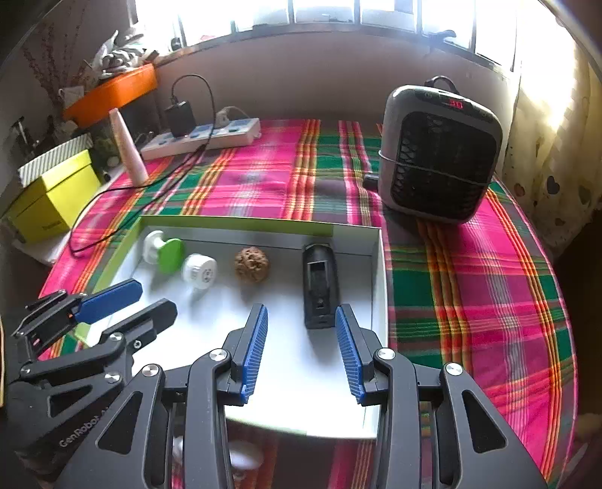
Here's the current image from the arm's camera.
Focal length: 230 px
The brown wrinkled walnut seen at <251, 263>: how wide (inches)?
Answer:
Probably around 1.1in.
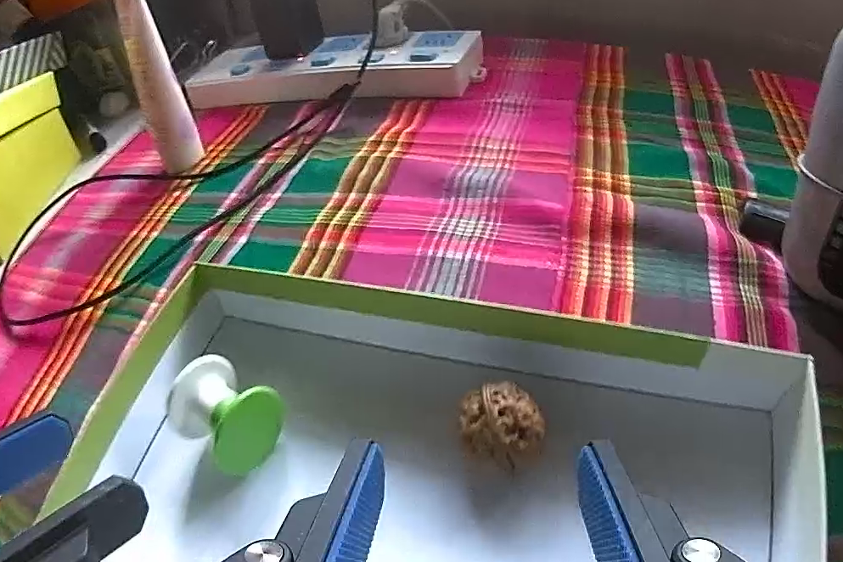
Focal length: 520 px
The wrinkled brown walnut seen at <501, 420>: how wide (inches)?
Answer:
Probably around 1.0in.
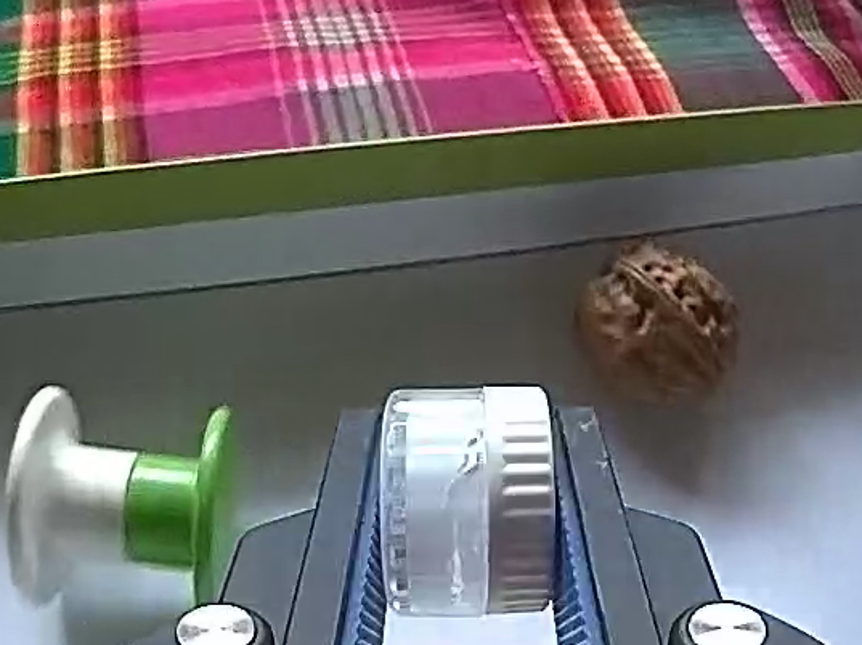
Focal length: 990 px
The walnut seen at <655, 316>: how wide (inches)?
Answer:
Probably around 1.2in.
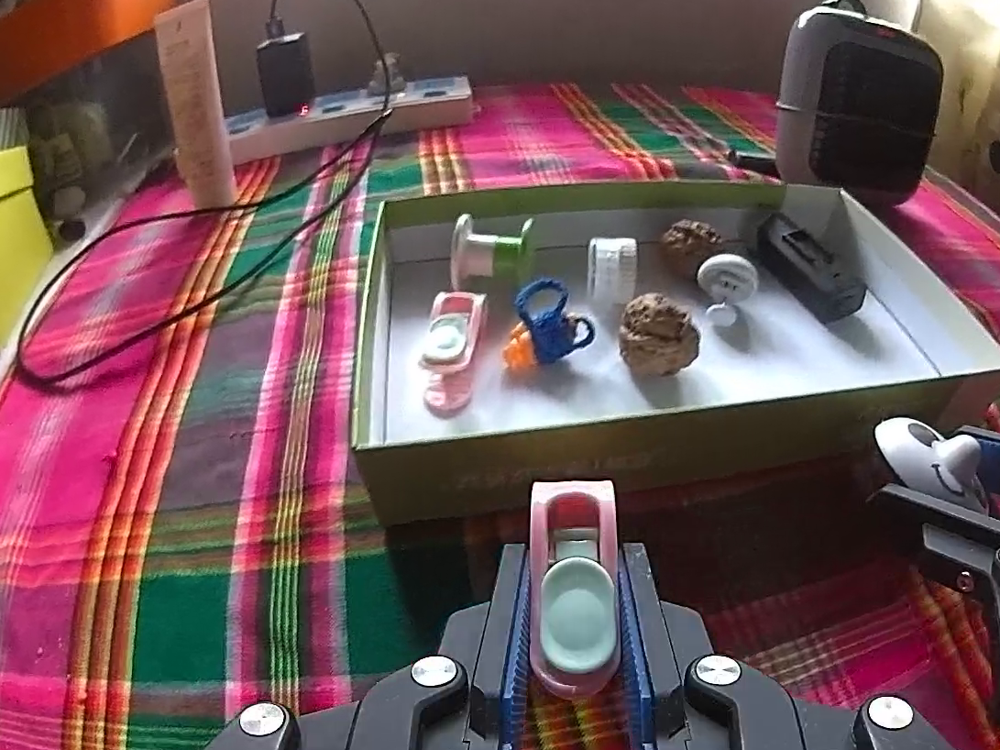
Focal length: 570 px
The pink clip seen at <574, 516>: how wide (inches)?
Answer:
Probably around 0.7in.
